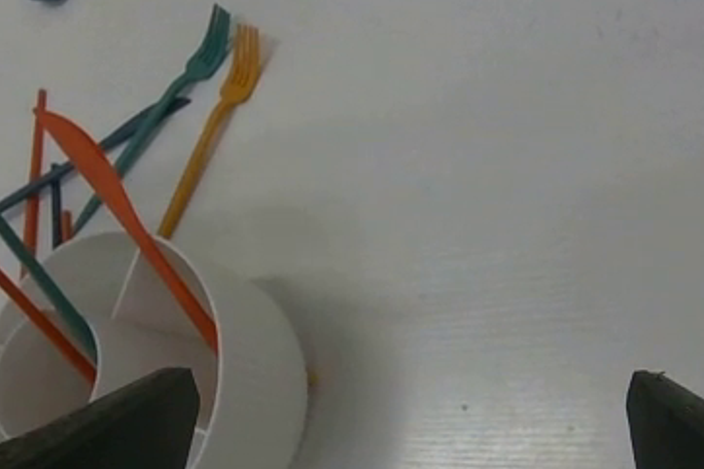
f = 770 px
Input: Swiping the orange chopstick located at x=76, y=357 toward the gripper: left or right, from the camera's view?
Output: right
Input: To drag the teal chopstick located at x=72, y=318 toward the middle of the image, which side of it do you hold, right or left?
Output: right
